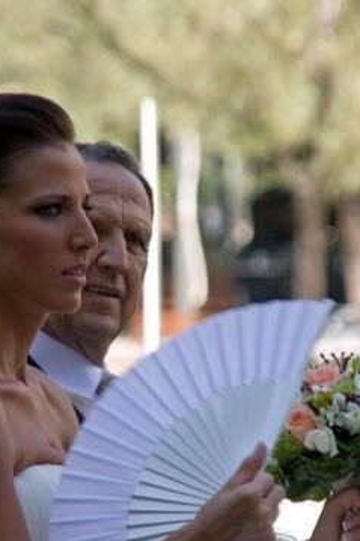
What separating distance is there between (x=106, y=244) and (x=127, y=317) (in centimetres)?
24

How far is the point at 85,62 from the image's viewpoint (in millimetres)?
45762

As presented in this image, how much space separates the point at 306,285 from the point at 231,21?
13956 mm

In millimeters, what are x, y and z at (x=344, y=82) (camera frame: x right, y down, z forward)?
(2066, -2368, 46738)

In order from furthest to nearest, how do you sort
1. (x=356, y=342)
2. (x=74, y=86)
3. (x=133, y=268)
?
(x=74, y=86)
(x=356, y=342)
(x=133, y=268)

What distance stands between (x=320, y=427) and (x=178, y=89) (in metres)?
40.0

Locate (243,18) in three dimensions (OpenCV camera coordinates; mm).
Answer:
(753, -2993, 44228)

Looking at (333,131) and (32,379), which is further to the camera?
(333,131)

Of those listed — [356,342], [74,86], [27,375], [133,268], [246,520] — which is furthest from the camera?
[74,86]

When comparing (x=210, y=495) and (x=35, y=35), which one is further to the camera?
(x=35, y=35)

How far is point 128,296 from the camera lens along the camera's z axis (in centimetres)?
771

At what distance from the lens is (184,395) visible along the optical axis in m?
5.09

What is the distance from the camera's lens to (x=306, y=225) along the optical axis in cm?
5495

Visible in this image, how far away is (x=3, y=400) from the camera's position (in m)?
5.62

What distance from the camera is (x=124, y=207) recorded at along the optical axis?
7.59 meters

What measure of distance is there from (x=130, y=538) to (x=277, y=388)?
331mm

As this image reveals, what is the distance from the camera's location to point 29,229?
553 cm

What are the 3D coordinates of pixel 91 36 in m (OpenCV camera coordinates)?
(-1.07, -2.82, 44.92)

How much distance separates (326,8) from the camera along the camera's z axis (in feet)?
149

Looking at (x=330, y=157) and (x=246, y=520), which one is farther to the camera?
(x=330, y=157)

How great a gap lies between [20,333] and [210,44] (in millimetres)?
39241

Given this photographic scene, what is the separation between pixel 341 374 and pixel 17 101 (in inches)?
43.8

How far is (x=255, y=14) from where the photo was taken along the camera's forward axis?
145ft
